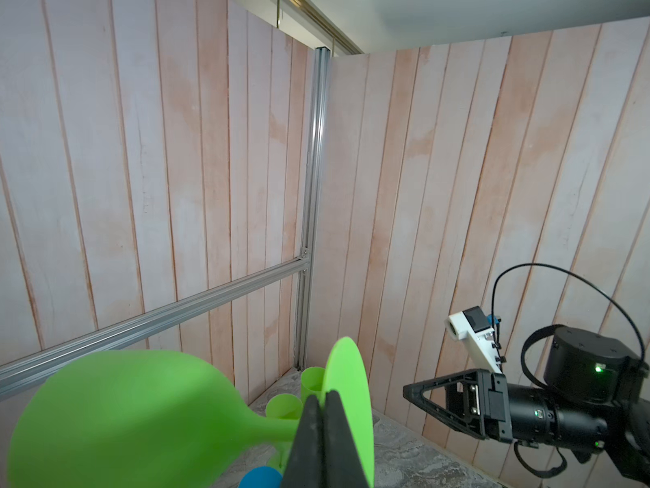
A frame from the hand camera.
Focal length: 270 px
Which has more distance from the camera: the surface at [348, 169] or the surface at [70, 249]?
the surface at [348, 169]
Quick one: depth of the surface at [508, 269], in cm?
approximately 60.8 cm
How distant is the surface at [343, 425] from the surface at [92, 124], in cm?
approximately 54.0 cm
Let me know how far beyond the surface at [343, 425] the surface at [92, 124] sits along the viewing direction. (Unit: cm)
approximately 34.0 cm
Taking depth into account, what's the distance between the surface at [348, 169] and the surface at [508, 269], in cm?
approximately 47.2 cm
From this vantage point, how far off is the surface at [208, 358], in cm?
approximately 67.2 cm
